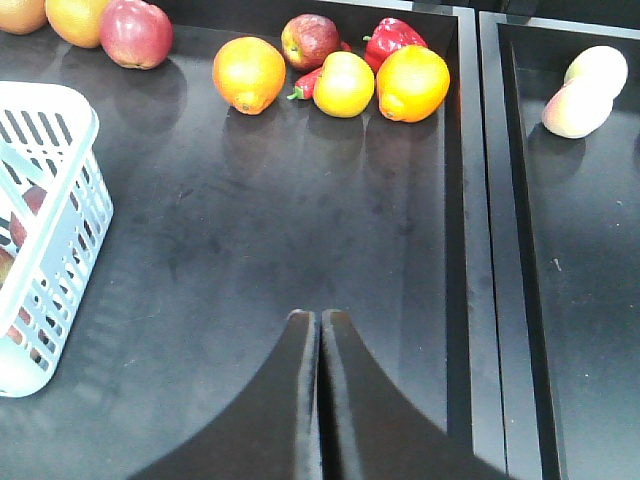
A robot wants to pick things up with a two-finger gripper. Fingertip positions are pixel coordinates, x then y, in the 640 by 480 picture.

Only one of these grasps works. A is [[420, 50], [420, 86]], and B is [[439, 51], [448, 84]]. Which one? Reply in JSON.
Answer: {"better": "A", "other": "slips"}

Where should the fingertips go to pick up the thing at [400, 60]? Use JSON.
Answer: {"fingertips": [[390, 80], [439, 53]]}

